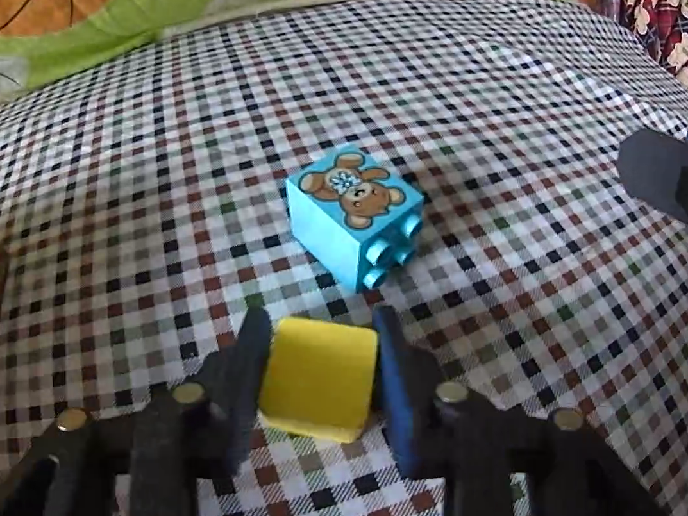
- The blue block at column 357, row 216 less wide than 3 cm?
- no
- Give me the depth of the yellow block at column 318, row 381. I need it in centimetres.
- Approximately 10 cm.
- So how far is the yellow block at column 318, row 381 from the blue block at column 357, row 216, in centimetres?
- Looks like 5 cm.
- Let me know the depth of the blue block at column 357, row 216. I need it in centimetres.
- 12 cm from the camera.
